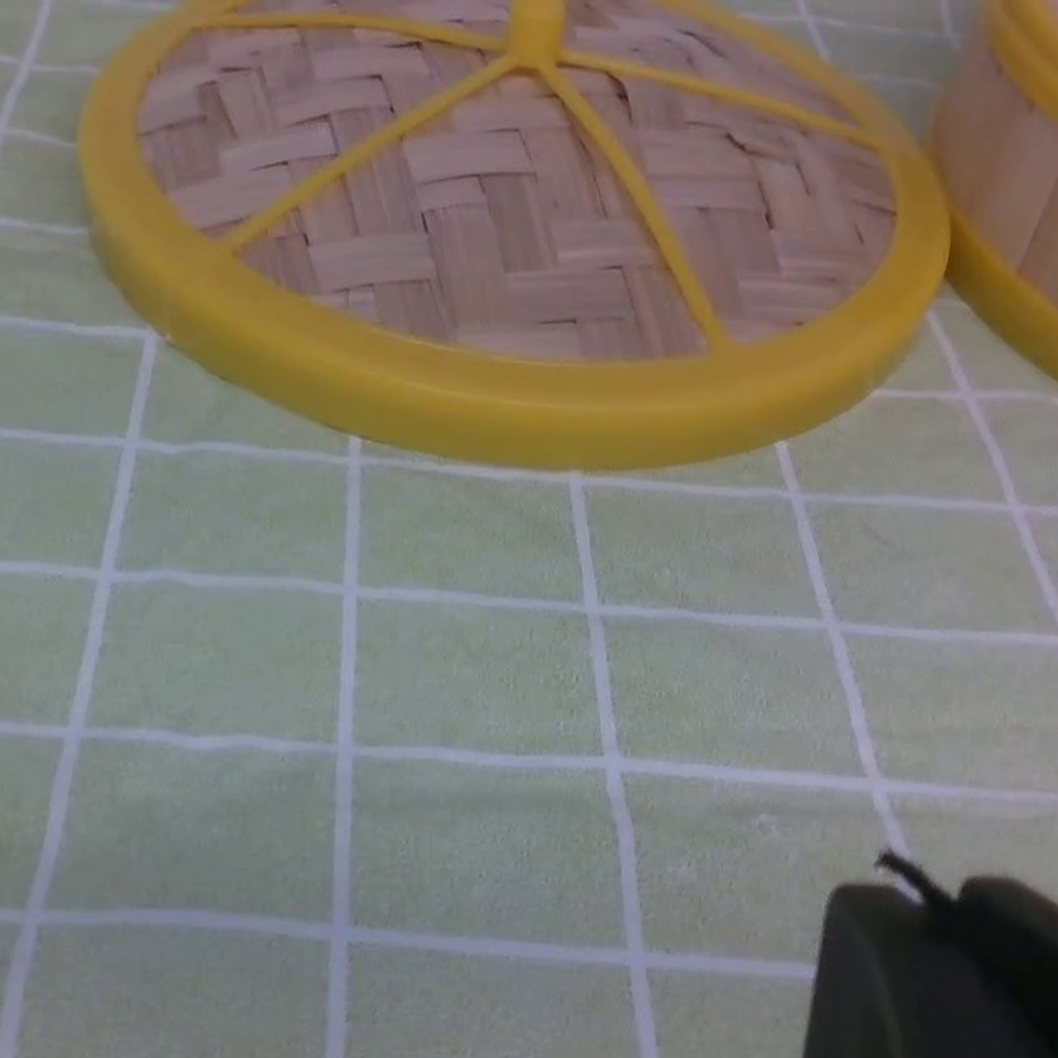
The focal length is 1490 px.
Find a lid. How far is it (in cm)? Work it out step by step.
Location: (566, 184)
Opposite edges: (98, 232), (944, 232)
Size in pixels = 944 - 98 = 846 px
True size ≈ 20.7 cm
Depth = focal length * true size / size in pixels = 1490 * 20.7 / 846 = 36.5 cm
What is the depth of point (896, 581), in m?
0.306
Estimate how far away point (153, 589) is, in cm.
28.4
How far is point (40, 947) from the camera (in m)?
0.228
